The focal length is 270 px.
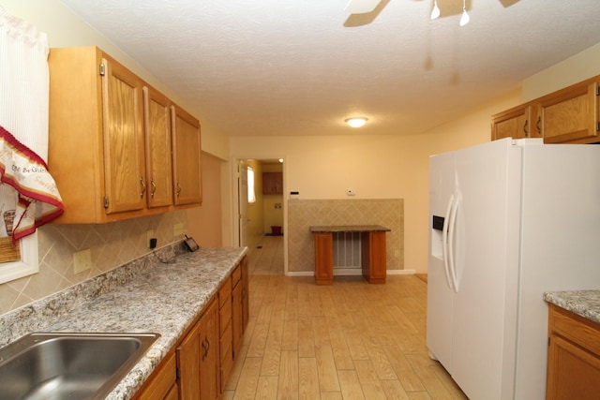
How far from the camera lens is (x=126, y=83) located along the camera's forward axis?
1.33 m

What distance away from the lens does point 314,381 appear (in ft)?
6.79

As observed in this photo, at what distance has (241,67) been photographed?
2068mm

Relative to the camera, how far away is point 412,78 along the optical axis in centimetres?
230

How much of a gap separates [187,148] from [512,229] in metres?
2.19

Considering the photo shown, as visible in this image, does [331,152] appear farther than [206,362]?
Yes

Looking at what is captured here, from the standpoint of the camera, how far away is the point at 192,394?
1.28 meters

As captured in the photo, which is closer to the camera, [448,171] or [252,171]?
[448,171]

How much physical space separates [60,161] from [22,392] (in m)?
0.88

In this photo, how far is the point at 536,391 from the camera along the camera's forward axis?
155 centimetres

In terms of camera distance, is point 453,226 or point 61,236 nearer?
point 61,236

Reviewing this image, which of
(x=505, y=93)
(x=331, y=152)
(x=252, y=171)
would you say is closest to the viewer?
(x=505, y=93)

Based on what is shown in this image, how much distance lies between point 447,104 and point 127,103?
9.93 ft

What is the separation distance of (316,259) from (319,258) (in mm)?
47

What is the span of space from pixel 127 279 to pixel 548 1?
9.50 ft

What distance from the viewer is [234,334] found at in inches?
83.7

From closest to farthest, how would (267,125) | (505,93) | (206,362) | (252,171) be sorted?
(206,362)
(505,93)
(267,125)
(252,171)

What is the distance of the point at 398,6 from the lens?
1414 millimetres

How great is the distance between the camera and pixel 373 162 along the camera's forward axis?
4.63m

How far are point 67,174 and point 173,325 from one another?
783 mm

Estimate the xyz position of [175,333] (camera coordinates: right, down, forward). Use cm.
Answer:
(-51, 55, 112)

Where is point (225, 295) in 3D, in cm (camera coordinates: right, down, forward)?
(-52, 67, 190)

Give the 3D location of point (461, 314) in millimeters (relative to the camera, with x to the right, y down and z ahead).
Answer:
(1100, 778, 1838)
